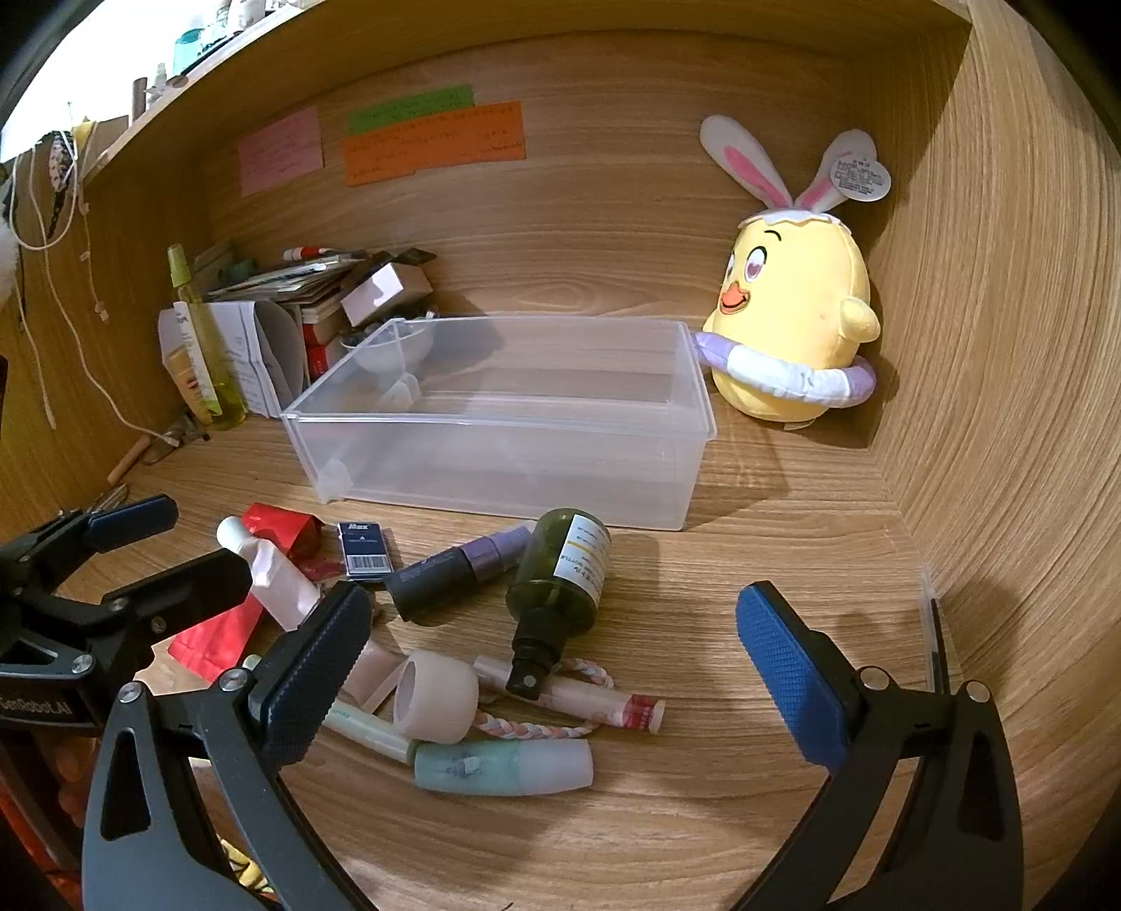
Q1. how far is the dark green bottle seen at 554,593 from the white tape roll seen at 438,691 in real life
1. 3.3 centimetres
2. 6.4 centimetres
A1. 2

Q2. how wide the dark green bottle is?
1. 8.4 centimetres
2. 17.7 centimetres
3. 37.3 centimetres
4. 4.0 centimetres
A2. 4

Q3. Which object has the greater depth, the dark green bottle or the white tape roll seen at 438,691?
1. the white tape roll
2. the dark green bottle
A3. 2

